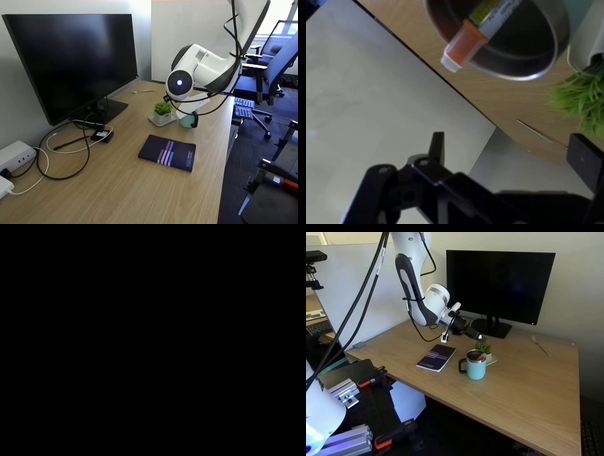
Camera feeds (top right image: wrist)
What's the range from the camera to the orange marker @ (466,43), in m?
roughly 0.159 m
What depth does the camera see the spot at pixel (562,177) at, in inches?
roughly 27.6 in
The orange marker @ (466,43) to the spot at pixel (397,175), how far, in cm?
roughly 9.9 cm
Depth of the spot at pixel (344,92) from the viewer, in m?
roughly 0.707 m
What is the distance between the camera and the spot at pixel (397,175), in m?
roughly 0.110 m
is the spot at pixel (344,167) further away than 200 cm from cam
no
